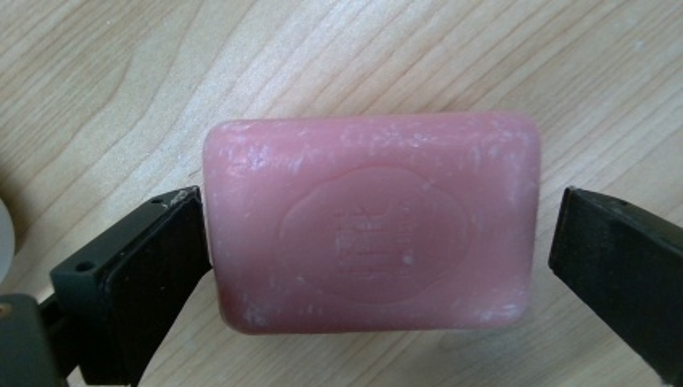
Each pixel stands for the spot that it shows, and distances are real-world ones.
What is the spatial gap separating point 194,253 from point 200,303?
0.138 ft

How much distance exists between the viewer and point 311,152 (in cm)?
6.8

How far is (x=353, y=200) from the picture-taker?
0.07 m

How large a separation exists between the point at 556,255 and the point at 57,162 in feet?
0.46

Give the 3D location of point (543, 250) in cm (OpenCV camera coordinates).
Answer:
(6.3, 1.8, 10.9)

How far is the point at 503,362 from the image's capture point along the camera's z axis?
0.383 feet

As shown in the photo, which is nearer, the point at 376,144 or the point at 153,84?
the point at 376,144

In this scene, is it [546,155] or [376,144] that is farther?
[546,155]

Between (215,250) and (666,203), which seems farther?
(666,203)

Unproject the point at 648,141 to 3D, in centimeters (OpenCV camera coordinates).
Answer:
(9.1, -1.6, 10.3)

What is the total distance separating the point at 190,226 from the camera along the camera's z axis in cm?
7.8

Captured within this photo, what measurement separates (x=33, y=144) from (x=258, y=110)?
0.229 feet

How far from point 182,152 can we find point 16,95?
0.05 metres

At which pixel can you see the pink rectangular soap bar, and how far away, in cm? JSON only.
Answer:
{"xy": [371, 221], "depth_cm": 6.9}

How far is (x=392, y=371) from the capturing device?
0.12 meters

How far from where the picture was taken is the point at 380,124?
0.07 metres

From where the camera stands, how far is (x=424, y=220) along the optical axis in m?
0.07

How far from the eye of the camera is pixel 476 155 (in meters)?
0.07
